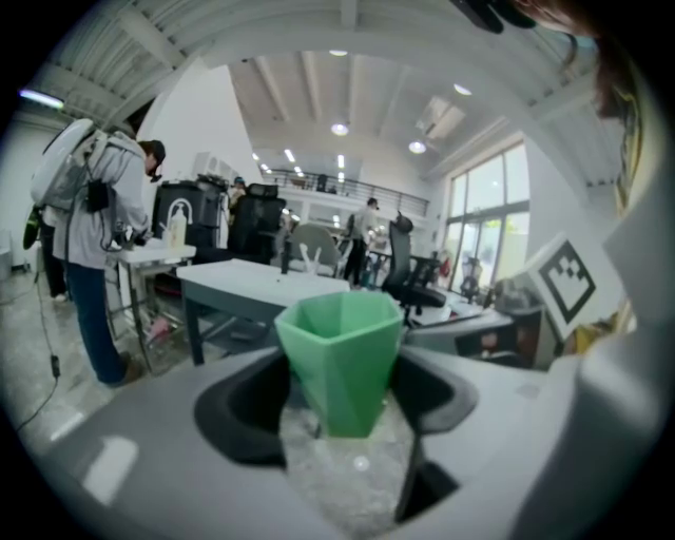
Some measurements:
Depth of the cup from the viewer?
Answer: 0.07 m.
